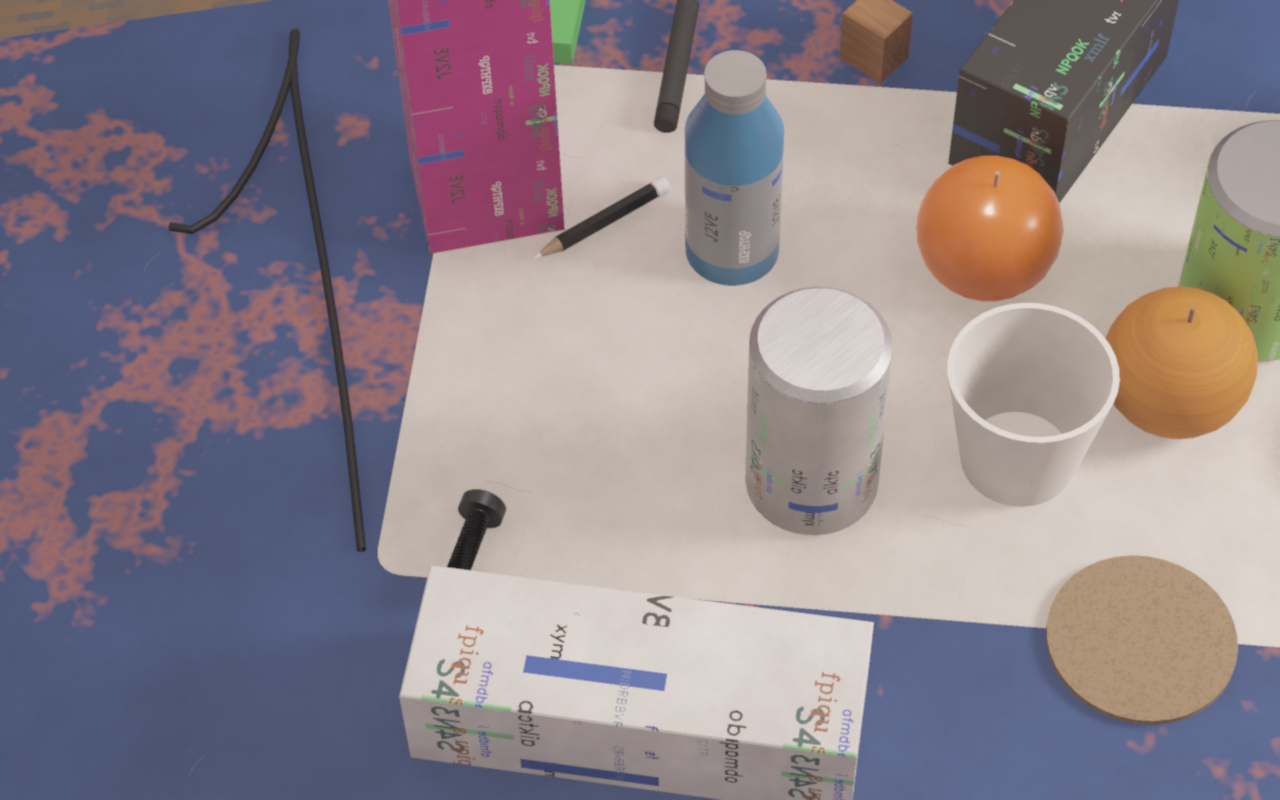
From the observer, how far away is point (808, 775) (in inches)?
46.83

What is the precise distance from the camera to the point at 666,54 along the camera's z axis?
1475 millimetres

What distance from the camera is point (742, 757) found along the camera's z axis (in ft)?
3.889

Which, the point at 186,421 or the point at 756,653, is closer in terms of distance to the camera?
the point at 756,653

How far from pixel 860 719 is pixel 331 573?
0.281 metres

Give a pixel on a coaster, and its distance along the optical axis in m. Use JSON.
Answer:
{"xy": [1141, 640], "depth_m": 1.263}

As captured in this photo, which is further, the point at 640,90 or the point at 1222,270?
the point at 640,90

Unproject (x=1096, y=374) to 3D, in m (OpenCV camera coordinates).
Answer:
(0.221, -0.012, 1.285)

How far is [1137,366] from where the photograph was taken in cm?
128.9

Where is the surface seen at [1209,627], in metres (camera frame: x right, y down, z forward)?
(0.271, 0.108, 1.266)

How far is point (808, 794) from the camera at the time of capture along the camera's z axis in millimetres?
1205

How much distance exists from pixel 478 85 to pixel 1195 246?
0.365 m

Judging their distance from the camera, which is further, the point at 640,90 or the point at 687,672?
the point at 640,90

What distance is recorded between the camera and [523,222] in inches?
55.20

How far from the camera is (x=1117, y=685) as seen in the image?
1.249m

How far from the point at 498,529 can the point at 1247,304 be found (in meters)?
0.387

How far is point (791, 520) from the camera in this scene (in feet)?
4.238

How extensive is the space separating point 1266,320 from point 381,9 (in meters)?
0.527
